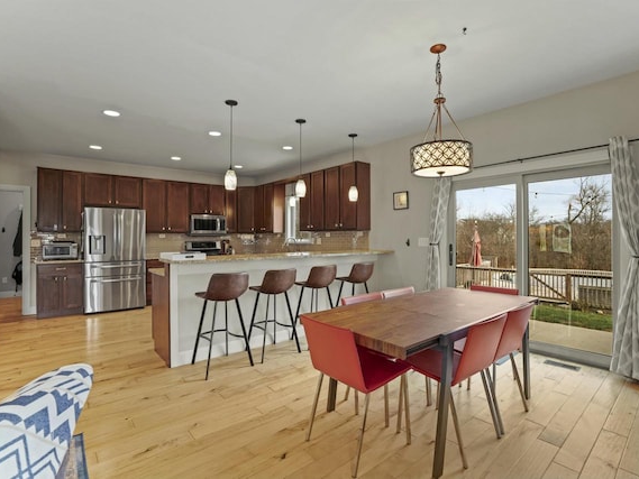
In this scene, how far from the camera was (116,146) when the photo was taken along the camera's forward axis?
5197 mm

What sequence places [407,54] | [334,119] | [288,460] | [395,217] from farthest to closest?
[395,217]
[334,119]
[407,54]
[288,460]

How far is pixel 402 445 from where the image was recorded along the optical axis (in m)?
2.03

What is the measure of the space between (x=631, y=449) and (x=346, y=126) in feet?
12.6

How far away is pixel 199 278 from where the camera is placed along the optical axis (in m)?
3.56

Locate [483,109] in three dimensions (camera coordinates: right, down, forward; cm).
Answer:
(182, -144, 368)

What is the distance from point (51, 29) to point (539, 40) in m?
3.39

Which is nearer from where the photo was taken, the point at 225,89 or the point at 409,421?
the point at 409,421

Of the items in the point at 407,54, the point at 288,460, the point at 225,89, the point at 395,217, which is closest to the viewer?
the point at 288,460

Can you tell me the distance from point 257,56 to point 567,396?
3.58m

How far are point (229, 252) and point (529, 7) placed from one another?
21.0 feet

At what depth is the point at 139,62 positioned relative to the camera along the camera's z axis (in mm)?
2736

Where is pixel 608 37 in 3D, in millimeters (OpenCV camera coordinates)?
(2067, -1446, 2351)

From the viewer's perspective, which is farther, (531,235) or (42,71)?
(531,235)

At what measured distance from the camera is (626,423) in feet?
7.23

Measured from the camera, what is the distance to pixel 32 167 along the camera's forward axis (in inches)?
221

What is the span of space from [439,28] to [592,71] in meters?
1.63

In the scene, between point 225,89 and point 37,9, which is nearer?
point 37,9

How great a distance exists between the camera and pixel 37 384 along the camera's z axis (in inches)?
36.5

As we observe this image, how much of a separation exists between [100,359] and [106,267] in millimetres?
2560

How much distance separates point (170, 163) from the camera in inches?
250

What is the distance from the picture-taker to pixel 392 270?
4936 millimetres

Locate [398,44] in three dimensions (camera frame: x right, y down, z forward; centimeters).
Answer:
(58, -143, 245)
